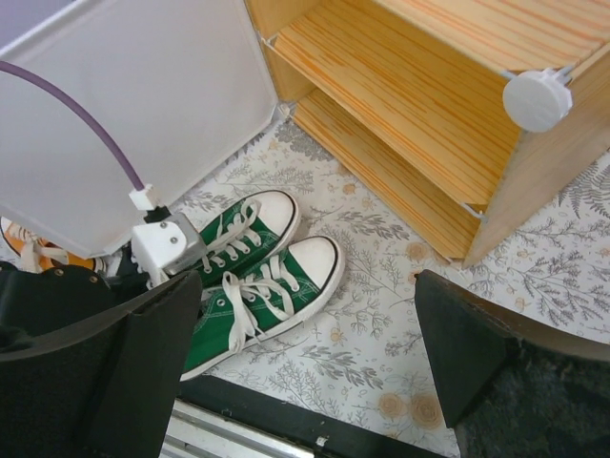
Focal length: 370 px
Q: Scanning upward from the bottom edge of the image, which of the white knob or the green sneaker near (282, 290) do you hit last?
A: The white knob
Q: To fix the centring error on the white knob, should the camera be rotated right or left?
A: Right
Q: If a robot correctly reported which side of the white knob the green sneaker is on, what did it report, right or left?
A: Left
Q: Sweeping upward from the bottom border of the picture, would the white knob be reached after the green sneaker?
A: Yes
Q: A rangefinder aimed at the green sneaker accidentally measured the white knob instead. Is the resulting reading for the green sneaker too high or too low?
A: Too low
